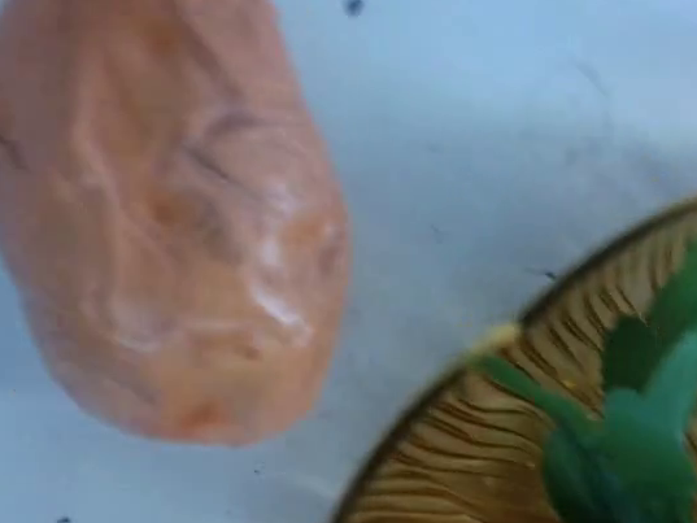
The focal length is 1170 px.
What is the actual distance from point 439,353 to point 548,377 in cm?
2.8

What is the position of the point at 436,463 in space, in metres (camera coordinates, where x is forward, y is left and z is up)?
(0.250, -0.019, -0.043)

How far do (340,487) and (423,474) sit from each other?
0.071 feet

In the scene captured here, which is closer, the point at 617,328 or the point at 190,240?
the point at 190,240

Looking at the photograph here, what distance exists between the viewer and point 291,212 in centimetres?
19.9

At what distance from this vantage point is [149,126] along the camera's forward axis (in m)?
0.191

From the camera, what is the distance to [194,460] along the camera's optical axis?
25.4 centimetres

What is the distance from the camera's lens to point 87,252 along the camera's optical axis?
191mm

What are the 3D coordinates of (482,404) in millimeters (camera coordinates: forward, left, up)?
(251, -28, -31)

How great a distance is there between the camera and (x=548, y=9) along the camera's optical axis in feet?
0.894

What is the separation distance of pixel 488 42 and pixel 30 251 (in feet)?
0.404

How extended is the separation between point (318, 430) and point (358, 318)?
1.04 inches

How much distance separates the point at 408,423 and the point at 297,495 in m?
0.031

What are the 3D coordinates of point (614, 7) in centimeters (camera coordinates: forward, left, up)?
(27.5, -6.0, 5.7)

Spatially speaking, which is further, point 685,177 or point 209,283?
point 685,177

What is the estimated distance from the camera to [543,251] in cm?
27.0

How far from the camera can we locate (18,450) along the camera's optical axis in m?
0.246

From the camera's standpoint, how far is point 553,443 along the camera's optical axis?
0.242 m

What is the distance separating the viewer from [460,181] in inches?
10.49

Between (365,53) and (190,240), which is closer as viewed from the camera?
(190,240)

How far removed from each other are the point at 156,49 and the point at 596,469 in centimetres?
11.7
